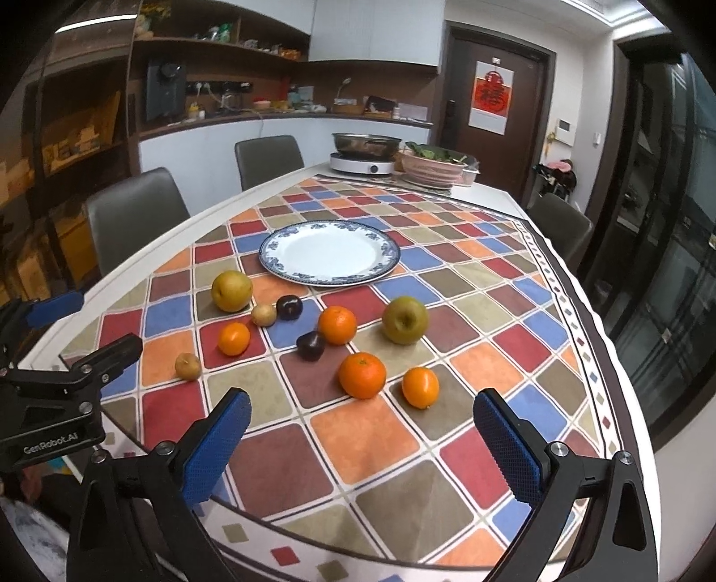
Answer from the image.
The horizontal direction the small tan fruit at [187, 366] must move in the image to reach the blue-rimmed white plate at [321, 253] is right.
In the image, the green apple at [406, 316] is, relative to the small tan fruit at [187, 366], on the right.
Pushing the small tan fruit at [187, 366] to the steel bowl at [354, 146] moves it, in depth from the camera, farther
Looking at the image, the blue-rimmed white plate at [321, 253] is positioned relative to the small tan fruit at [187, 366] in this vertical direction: up.
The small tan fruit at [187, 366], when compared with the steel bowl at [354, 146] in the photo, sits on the left.
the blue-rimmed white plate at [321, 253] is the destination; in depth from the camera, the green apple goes farther
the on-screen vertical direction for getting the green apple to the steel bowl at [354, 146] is up
